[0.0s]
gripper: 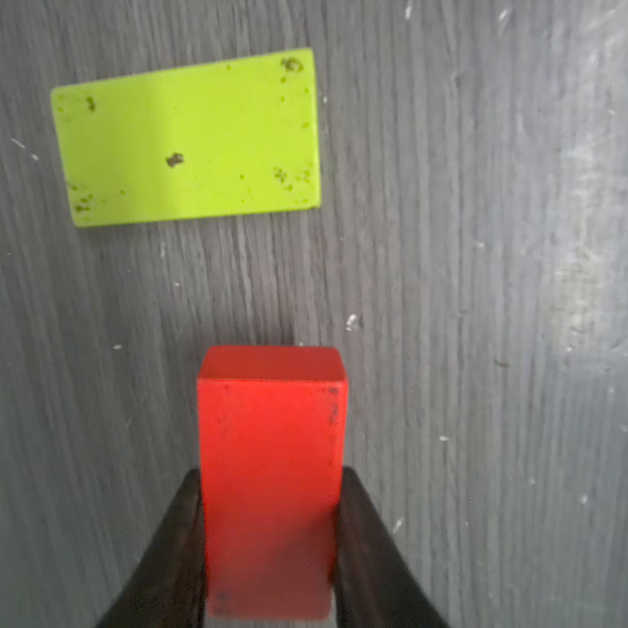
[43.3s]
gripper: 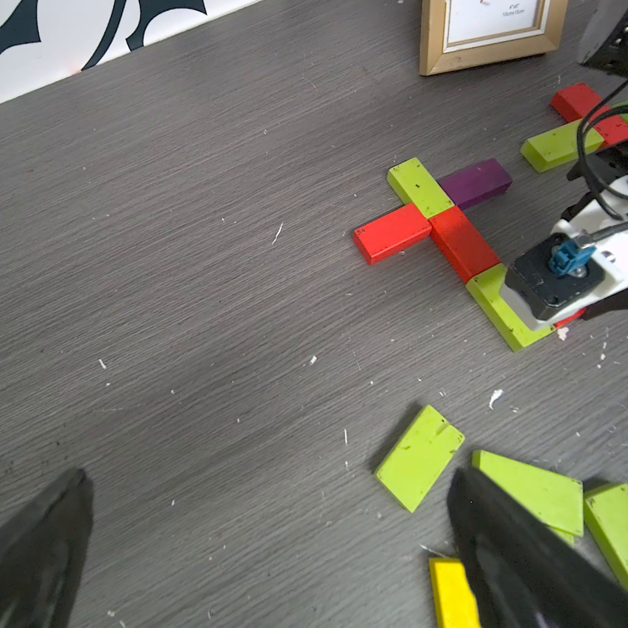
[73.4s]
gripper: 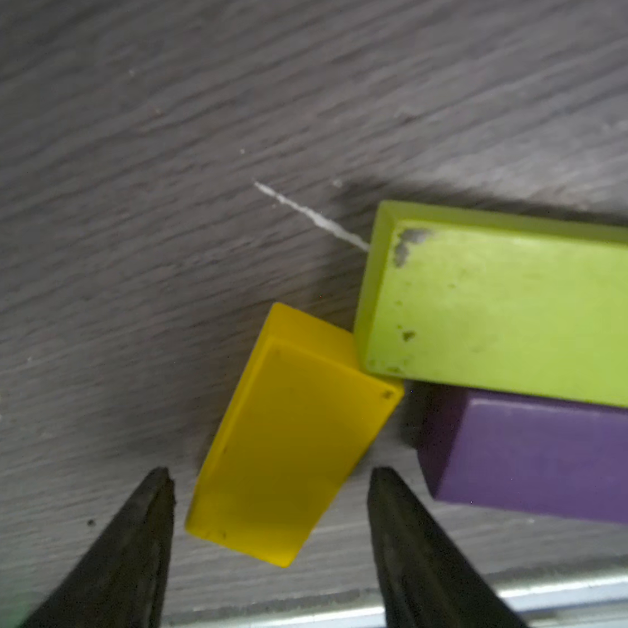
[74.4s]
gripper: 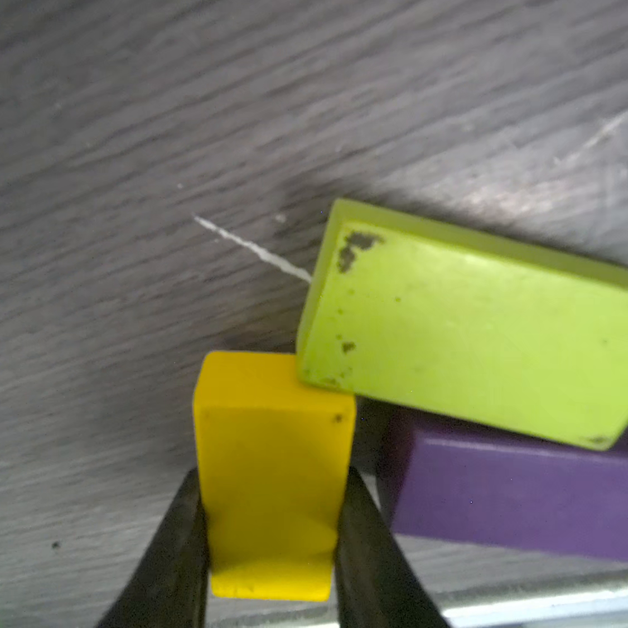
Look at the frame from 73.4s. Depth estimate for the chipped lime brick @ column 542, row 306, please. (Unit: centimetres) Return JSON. {"estimate_cm": 6.5}
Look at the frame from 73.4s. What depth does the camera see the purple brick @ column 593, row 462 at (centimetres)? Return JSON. {"estimate_cm": 7.7}
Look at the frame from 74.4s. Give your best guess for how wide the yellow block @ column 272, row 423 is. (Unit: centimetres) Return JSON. {"estimate_cm": 2.8}
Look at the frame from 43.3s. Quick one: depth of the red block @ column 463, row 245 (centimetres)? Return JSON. {"estimate_cm": 30.7}
